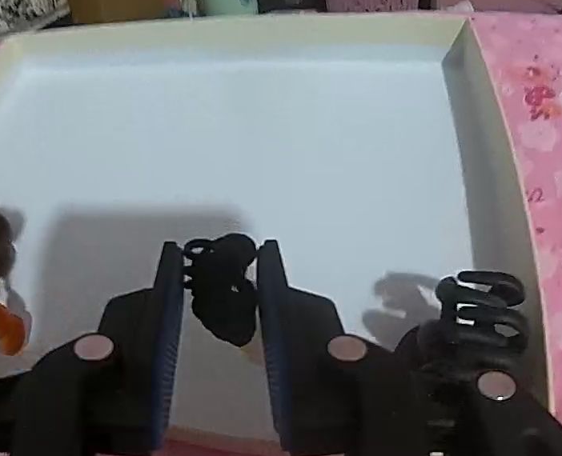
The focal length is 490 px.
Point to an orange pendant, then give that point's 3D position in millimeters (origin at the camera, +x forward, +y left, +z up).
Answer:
(2, 325), at (168, 105, -42)

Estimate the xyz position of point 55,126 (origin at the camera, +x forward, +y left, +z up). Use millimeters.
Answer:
(288, 144, 62)

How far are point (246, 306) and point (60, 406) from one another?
2.45 inches

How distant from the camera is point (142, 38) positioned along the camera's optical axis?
0.302 meters

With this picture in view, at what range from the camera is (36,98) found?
31.0 cm

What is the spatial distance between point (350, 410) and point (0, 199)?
0.250 meters

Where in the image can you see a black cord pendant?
(226,293)

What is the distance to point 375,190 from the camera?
0.769 ft

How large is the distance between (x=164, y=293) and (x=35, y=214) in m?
0.184

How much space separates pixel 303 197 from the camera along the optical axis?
237mm

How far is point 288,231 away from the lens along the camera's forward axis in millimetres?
225

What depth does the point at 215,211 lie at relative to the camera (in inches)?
9.27

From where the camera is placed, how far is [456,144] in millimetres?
247

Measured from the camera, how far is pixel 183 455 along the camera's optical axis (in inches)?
6.52

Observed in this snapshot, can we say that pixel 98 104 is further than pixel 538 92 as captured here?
Yes

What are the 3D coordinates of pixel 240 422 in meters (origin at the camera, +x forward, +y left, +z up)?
(0.171, 0.013, -0.072)

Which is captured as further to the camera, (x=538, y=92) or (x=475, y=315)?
(x=538, y=92)

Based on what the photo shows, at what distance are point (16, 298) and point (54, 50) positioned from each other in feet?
0.661

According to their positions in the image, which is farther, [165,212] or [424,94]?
[424,94]
